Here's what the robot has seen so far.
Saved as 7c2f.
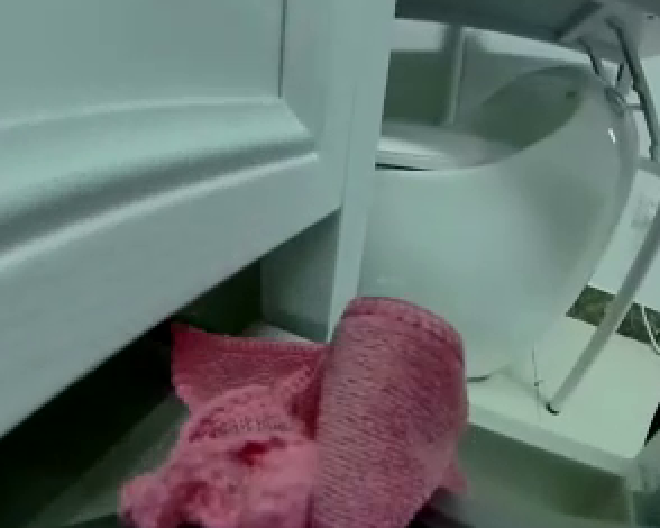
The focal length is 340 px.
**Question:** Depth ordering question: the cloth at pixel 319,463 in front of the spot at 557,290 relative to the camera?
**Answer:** Yes

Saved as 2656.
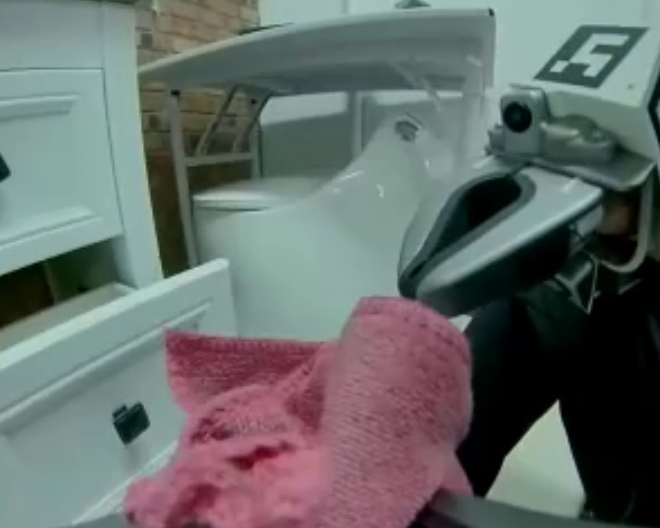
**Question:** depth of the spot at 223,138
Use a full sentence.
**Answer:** Looking through the camera, the spot at 223,138 is about 1.074 meters away.

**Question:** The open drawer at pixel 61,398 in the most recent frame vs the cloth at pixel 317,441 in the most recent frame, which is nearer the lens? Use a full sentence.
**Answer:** Of the two, the open drawer at pixel 61,398 in the most recent frame and the cloth at pixel 317,441 in the most recent frame, the one nearest the camera is the cloth.

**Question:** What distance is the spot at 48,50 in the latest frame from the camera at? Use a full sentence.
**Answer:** Relative to the camera, the spot at 48,50 in the latest frame sits at a depth of 0.293 meters.

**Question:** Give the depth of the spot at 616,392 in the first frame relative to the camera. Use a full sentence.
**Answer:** The z-distance from the camera to the spot at 616,392 in the first frame is 0.657 meters.

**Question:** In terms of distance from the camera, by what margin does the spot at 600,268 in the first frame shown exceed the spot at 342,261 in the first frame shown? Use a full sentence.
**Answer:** The depth of the spot at 600,268 in the first frame shown minus the depth of the spot at 342,261 in the first frame shown comes out to 0.676 meters.

